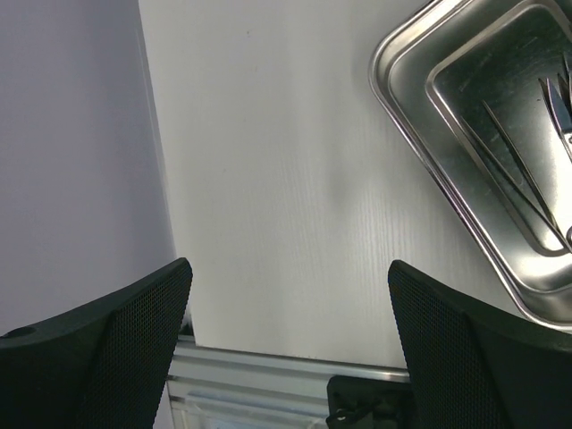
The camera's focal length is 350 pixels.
Let me know the depth of the tray at <399, 75>. I need it in centimetres. Just the number.
27.5
Let me know the depth of the white table at <268, 179>. I need it in centimetres. Just the number.
33.5
Let me know the depth of the surface at <400, 232>. I need it in centimetres. Just the number.
30.1
Let me know the depth of the surface at <347, 256>. I need it in centimetres. Just the number.
32.2
Let me know the depth of the surface at <95, 347>. I need it in centimetres. Just the number.
7.7
